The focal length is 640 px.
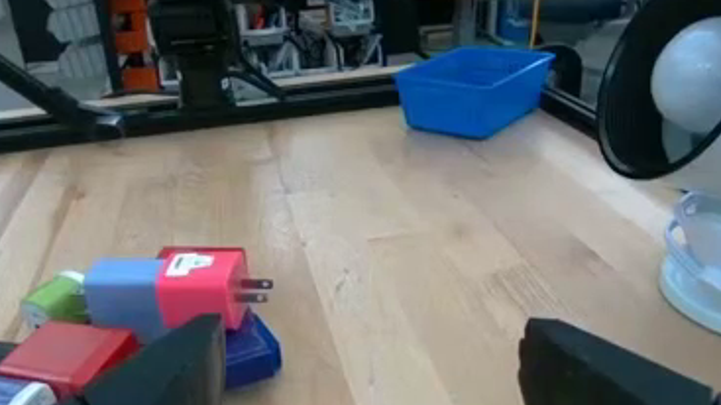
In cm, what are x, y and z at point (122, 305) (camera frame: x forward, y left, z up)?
(33.9, 13.2, -5.7)

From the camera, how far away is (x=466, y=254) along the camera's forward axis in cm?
44.1

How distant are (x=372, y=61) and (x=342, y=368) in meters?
2.129

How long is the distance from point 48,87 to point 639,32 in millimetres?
575

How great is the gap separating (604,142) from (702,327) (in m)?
0.115

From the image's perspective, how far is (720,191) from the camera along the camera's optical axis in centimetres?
31.2

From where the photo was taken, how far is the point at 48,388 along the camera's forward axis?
292 millimetres

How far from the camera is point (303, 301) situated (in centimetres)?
39.5

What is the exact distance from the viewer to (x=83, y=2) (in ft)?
8.287

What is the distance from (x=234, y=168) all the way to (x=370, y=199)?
15.2 centimetres

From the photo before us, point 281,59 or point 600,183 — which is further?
point 281,59

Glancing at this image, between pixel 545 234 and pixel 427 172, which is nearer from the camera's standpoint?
pixel 545 234

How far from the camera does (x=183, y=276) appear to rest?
1.058 ft

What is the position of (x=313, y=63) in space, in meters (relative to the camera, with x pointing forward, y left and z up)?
(2.370, 0.181, 0.510)

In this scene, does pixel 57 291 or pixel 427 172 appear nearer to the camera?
pixel 57 291

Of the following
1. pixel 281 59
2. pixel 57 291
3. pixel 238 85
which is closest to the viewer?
pixel 57 291

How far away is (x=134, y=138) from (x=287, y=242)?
0.319 m

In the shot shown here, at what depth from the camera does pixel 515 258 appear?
434 millimetres

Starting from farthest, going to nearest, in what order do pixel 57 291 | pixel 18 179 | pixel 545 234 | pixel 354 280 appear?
1. pixel 18 179
2. pixel 545 234
3. pixel 354 280
4. pixel 57 291

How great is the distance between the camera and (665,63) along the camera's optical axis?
34.0cm

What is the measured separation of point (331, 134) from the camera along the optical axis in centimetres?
67.9

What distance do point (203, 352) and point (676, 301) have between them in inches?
13.85

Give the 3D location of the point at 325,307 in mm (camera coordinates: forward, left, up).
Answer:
(388, 23, -65)
